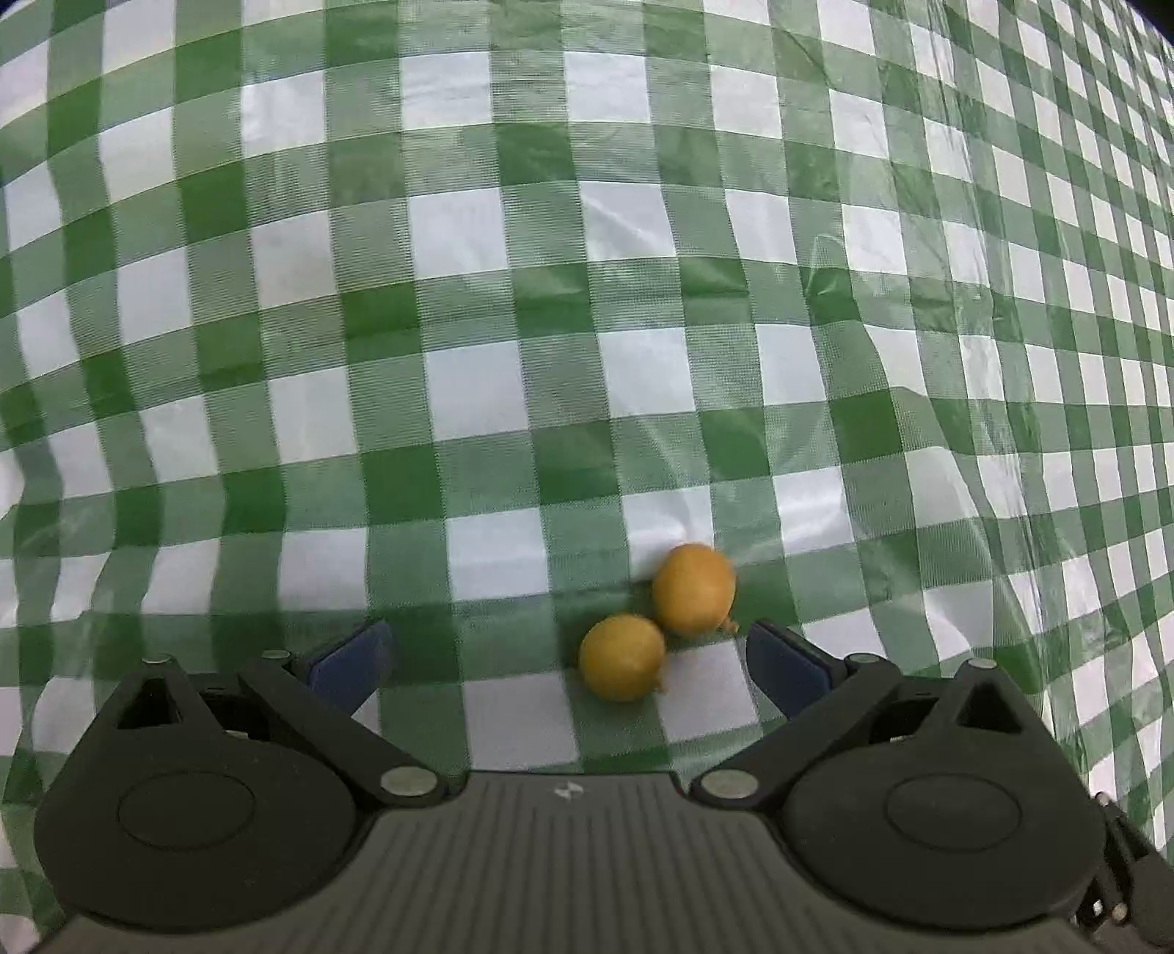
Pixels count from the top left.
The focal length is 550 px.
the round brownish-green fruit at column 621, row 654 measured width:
1 inch
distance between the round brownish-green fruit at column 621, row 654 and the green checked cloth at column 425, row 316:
5 inches
